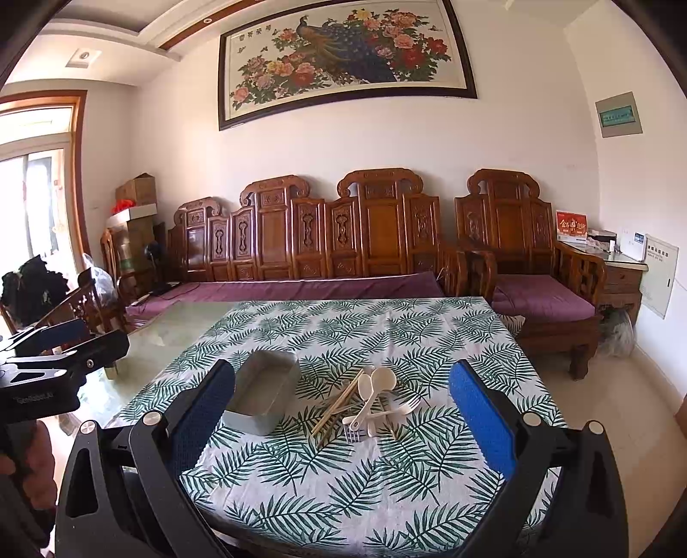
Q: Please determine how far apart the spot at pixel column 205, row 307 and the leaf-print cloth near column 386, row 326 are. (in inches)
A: 30.0 in
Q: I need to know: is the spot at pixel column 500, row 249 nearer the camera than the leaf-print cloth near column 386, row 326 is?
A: No
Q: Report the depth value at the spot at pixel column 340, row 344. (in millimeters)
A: 696 mm
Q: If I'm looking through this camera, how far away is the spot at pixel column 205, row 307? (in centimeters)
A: 102.9 cm
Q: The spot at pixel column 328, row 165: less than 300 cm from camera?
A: Yes
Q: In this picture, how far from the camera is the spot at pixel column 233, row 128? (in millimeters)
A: 1551 mm
